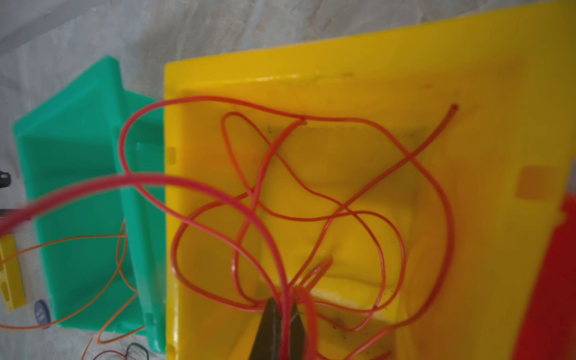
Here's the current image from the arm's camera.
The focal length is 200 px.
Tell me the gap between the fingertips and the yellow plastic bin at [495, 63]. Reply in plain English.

About 10.4 centimetres.

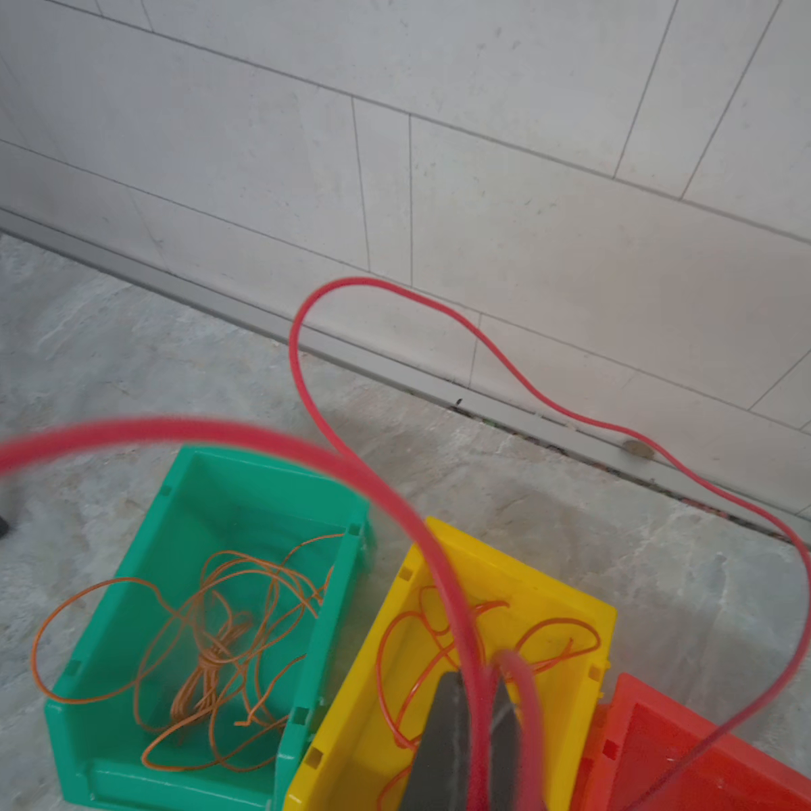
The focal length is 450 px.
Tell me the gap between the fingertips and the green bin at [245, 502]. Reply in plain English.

About 27.9 centimetres.

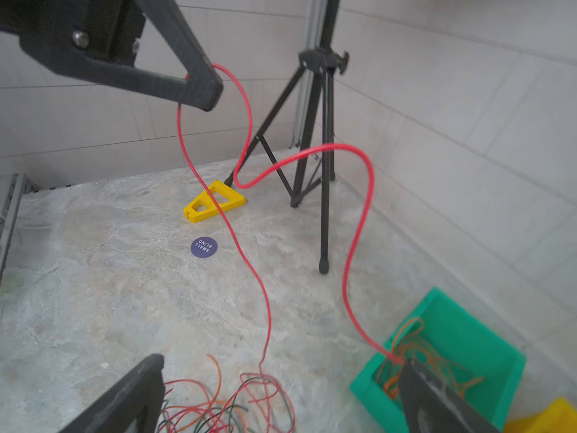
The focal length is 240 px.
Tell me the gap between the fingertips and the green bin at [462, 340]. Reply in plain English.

About 37.8 centimetres.

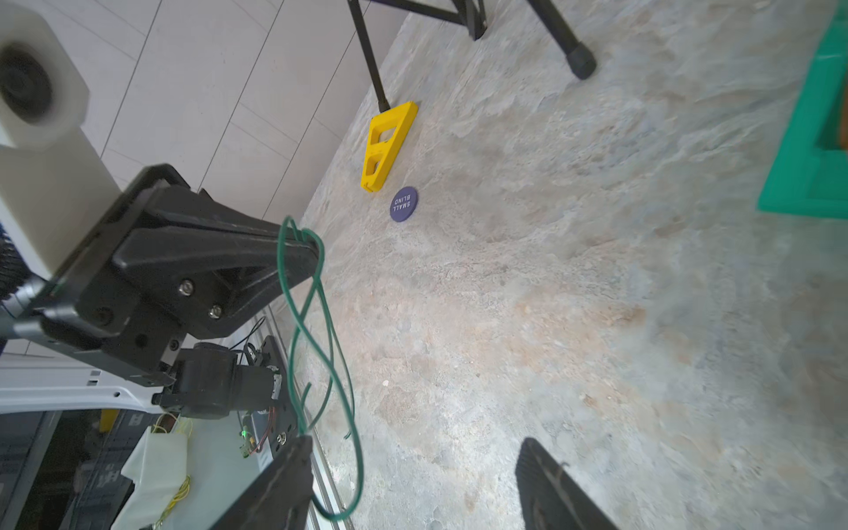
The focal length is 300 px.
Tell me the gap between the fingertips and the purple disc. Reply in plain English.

About 35.8 centimetres.

